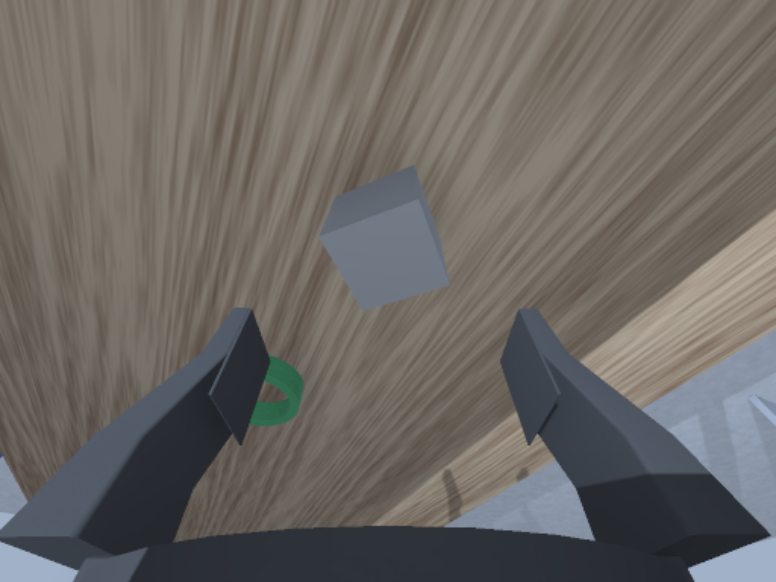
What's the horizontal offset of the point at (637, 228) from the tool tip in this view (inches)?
right 7
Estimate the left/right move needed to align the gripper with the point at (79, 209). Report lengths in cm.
left 22
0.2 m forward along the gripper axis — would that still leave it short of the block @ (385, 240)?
no
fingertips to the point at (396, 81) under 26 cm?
yes
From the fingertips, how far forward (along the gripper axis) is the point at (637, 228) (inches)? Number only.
5
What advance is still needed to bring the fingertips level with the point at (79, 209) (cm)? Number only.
15
